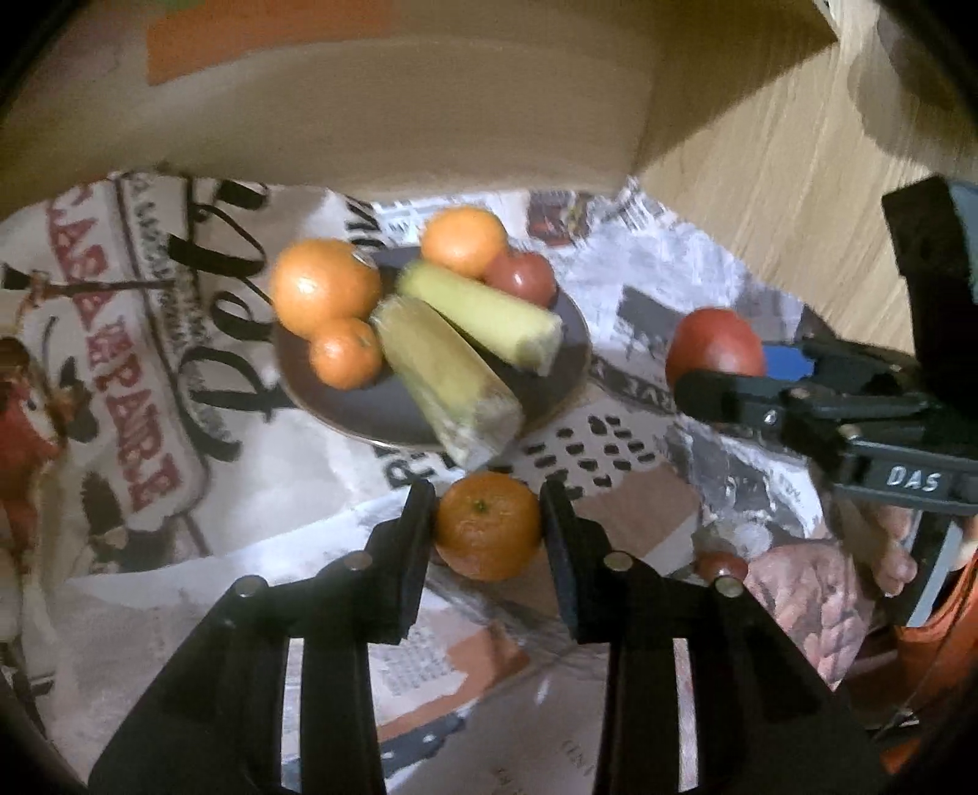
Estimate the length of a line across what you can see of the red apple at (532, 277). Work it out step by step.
Physical size ≈ 4.5 cm
Opposite edges: (492, 261), (556, 287)
Apparent size = √((556 - 492)² + (287 - 261)²) = 69 px
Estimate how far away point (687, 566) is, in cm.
14.6
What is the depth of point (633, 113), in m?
0.33
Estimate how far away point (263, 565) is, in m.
0.13
